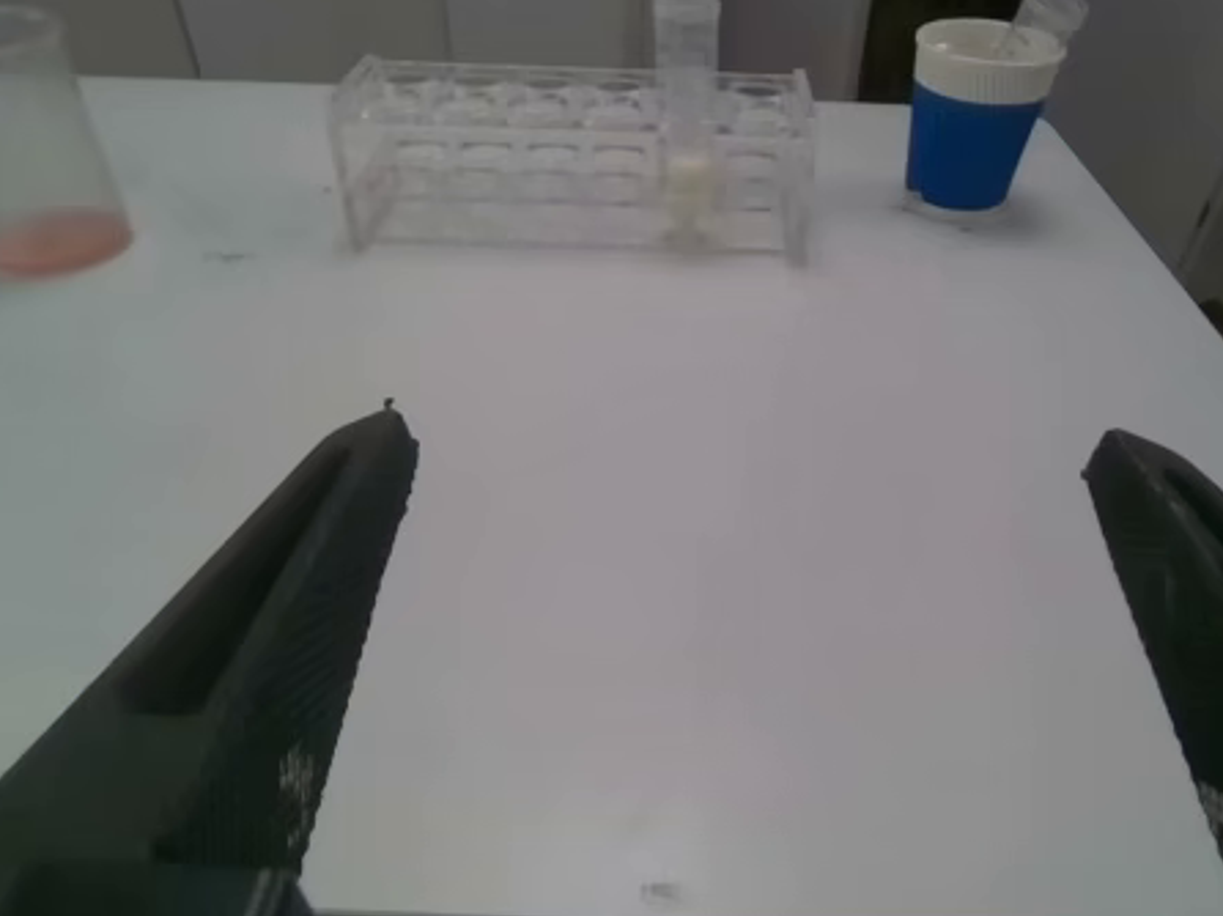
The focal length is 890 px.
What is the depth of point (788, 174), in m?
0.46
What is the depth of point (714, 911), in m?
0.22
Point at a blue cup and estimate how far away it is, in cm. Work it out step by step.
Position in the image: (985, 72)
Opposite edges: (914, 112), (1034, 121)
Span in the image = sqrt((1034 - 914)**2 + (121 - 112)**2) = 120 px
True span ~ 6.3 cm
Depth = focal length * true span / span in the image = 890 * 6.3 / 120 = 46.7 cm
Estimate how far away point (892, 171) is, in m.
0.56
